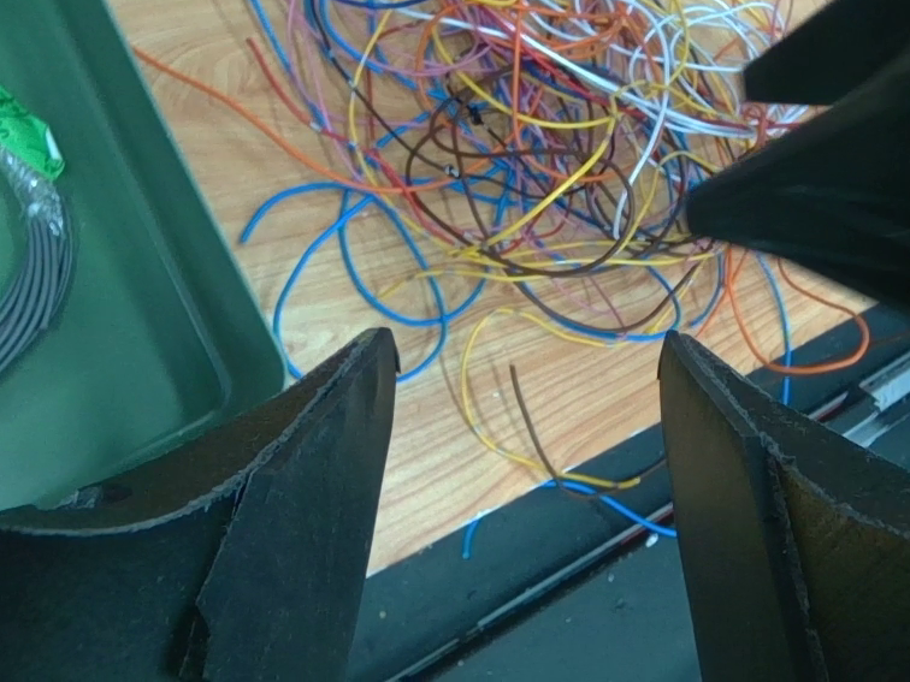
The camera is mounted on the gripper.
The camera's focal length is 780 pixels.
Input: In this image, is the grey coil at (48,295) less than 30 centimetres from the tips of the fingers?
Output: yes
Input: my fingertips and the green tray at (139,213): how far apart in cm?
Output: 16.2 centimetres
